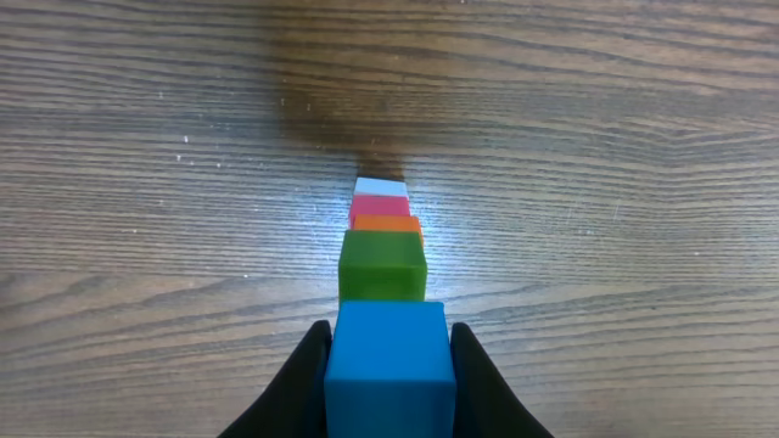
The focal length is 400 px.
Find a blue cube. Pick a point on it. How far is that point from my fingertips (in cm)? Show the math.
Where the fingertips would meet: pixel (388, 345), depth ≈ 9.9 cm
Blue cube: pixel (391, 387), depth ≈ 7.7 cm
Forward = object depth − fingertip depth = 7.7 − 9.9 = -2.2 cm
Right of the fingertips ≈ 0.0 cm
Down from the fingertips ≈ 0.1 cm
Total distance = √(forward² + right² + down²) = √((-2.2)² + 0.0² + 0.1²) = 2.2 cm
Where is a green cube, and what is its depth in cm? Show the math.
Pixel: (382, 265)
Edges: (338, 265), (426, 265)
Apparent size = 426 − 338 = 88 px
Real size ≈ 2.8 cm
Depth = focal length × real size / apparent size = 400 × 2.8 / 88 = 12.7 cm
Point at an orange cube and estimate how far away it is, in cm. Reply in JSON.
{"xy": [371, 223], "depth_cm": 15.9}
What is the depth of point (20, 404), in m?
0.258
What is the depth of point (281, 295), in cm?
23.4
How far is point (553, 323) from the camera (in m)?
0.243
